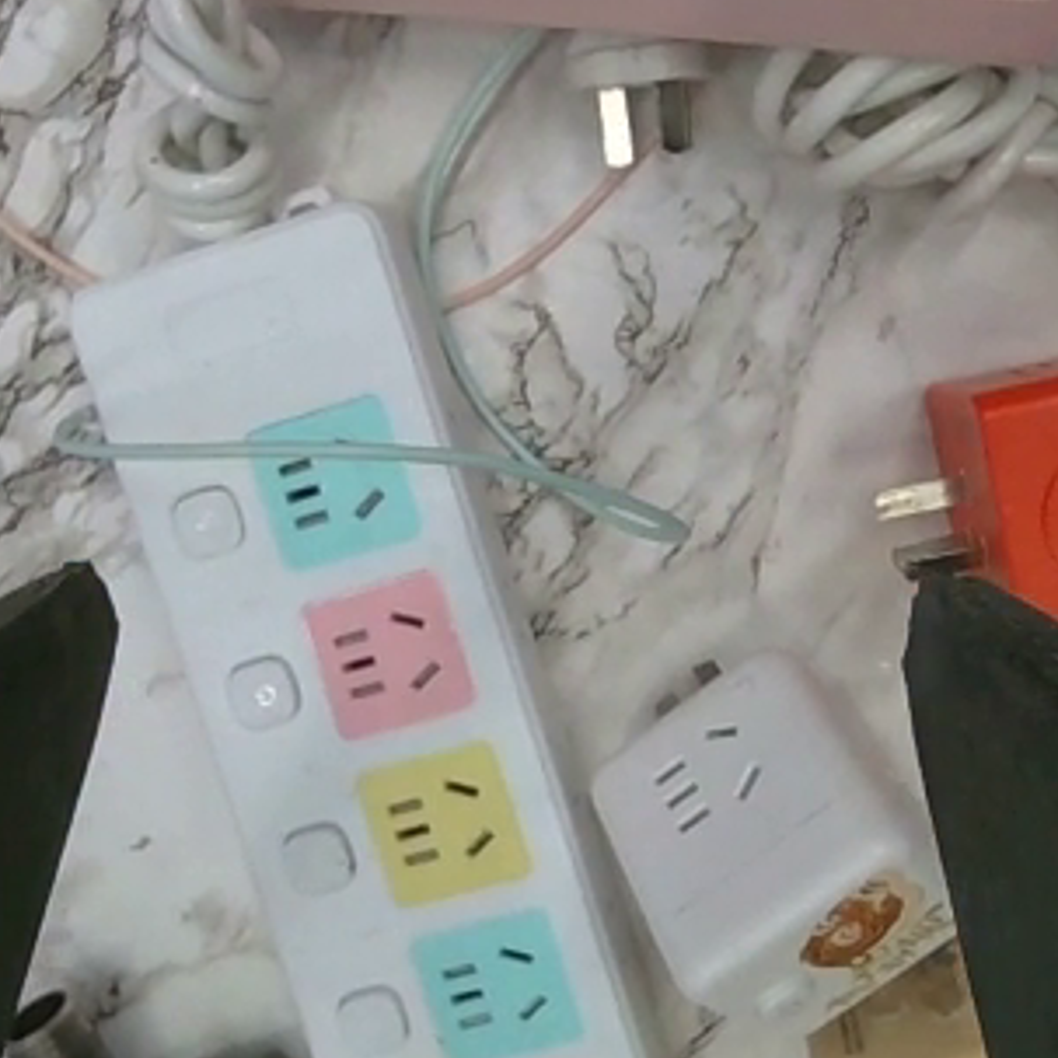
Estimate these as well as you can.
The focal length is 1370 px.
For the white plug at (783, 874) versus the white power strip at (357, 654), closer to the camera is the white plug.
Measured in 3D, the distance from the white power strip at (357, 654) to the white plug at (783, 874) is 4 inches.
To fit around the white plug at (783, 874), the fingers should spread 2 inches.
